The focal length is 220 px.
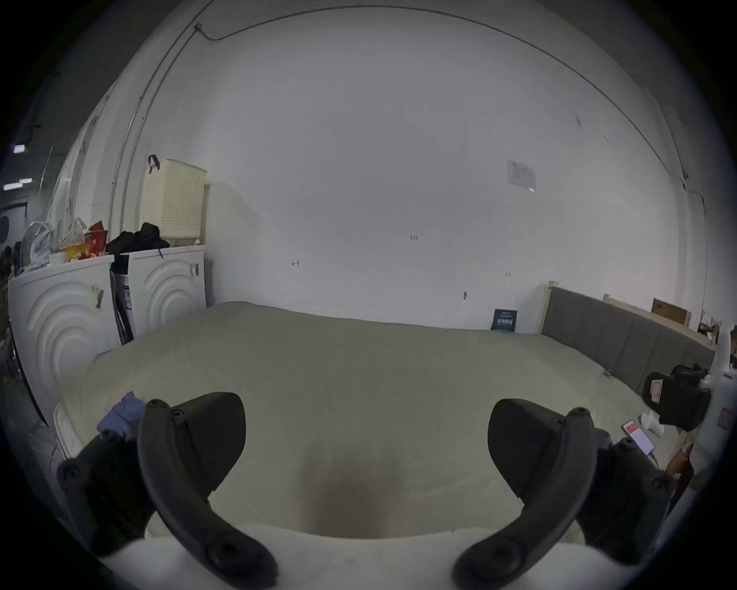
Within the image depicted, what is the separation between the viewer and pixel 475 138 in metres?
0.955

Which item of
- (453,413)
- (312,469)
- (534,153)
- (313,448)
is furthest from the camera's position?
(534,153)

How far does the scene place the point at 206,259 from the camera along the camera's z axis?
1.173m

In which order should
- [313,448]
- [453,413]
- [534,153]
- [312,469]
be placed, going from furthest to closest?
[534,153] → [453,413] → [313,448] → [312,469]

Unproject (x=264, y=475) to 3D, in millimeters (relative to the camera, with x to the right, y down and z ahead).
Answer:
(-176, 301, 255)

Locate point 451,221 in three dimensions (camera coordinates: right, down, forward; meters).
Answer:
(0.446, -0.403, 1.076)

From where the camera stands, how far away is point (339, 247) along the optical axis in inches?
44.55

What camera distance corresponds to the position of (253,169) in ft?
3.428

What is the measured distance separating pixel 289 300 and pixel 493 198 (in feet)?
4.324

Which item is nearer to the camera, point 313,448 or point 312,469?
point 312,469

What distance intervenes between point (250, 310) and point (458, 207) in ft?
4.122

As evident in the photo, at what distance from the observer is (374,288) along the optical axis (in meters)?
1.169

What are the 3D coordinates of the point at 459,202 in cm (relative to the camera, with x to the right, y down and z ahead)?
(49.2, -50.8, 105.2)

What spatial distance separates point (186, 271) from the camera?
0.931 meters

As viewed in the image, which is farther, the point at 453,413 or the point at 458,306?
the point at 458,306

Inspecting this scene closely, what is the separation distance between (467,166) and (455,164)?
0.075 m

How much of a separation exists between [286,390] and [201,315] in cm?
75.2

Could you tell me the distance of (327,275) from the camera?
1.166 m

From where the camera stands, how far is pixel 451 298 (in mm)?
1164

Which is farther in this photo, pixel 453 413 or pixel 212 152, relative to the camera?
pixel 212 152

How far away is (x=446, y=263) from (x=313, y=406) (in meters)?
0.971

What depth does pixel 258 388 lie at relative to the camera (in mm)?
484

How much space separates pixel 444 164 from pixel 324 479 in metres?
1.351
